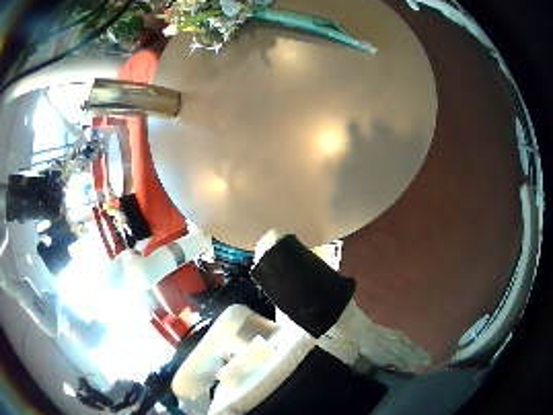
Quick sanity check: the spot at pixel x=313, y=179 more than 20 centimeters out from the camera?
Yes.
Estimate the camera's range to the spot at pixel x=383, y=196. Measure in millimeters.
The range from the camera to the spot at pixel x=383, y=196 is 256 millimeters.
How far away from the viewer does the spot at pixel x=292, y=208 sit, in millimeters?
The spot at pixel x=292, y=208 sits 331 millimeters from the camera.
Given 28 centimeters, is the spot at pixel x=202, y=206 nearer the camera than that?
No.
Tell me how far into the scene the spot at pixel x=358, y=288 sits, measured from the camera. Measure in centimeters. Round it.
The camera sees the spot at pixel x=358, y=288 at a depth of 111 centimeters.
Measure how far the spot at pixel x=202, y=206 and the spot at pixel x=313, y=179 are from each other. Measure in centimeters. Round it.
The real-world distance between the spot at pixel x=202, y=206 and the spot at pixel x=313, y=179 is approximately 33 centimeters.
